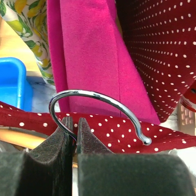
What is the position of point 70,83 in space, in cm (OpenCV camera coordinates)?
(-3.2, -1.7, 20.2)

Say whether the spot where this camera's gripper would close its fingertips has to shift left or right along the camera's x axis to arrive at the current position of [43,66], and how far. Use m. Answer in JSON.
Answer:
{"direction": "left", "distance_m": 0.072}

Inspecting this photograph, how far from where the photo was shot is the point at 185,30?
176mm

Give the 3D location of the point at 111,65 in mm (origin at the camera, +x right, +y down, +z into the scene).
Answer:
(12, -31, 170)

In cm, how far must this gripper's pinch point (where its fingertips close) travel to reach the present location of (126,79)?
7.5

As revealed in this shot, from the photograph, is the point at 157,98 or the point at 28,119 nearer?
the point at 28,119

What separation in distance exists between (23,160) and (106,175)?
0.053 ft

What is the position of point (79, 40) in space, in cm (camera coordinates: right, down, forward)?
(-1.7, -5.0, 15.3)

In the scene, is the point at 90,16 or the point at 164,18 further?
the point at 164,18

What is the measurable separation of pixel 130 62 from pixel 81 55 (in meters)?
0.052

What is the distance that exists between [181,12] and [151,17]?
0.079m

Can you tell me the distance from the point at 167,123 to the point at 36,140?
1.345 feet

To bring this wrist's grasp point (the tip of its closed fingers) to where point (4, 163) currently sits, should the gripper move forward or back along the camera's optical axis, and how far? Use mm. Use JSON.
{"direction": "back", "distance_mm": 117}

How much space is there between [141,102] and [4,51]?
0.503m

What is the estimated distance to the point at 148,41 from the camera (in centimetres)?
27.6

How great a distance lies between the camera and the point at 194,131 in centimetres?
38.8

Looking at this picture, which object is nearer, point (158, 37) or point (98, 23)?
point (98, 23)

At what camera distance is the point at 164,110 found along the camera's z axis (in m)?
0.283

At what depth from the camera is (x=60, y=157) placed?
68 millimetres

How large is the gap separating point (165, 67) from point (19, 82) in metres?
0.309

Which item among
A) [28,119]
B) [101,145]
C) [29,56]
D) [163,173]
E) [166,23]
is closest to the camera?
[163,173]

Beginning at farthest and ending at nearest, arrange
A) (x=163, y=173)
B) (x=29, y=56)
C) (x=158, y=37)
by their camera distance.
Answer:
(x=29, y=56) → (x=158, y=37) → (x=163, y=173)

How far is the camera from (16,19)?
0.631 feet

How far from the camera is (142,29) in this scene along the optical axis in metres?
0.294

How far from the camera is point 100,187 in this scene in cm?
3.0

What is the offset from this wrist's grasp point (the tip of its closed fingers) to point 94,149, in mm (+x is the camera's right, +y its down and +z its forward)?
(17, 4, -66)

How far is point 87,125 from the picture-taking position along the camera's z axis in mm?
121
